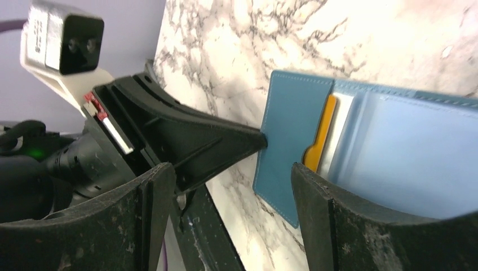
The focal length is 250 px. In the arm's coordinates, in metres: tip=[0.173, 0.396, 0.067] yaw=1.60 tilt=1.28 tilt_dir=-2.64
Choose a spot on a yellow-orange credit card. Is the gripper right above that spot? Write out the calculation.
Yellow-orange credit card: pixel (313, 153)
Going straight down, the gripper lands at: (295, 168)
Error right in the picture ≈ 0.019 m
Error up in the picture ≈ 0.009 m
Picture right, in the arm's axes = (cos(yaw), sin(yaw)) = (cos(1.60), sin(1.60)) = (-0.029, 1.000)
Picture up, in the arm's axes = (-sin(yaw), cos(yaw)) = (-1.000, -0.029)
Move = error right * picture right + error up * picture up = 0.019 * (-0.029, 1.000) + 0.009 * (-1.000, -0.029) = (-0.010, 0.019) m
New position = tip + move = (0.173, 0.396) + (-0.010, 0.019) = (0.163, 0.415) m
Length of the move = sqrt((-0.010)^2 + 0.019^2) = 0.021 m
Lined up (within 0.02 m)? 0.021 >= 0.02, so no
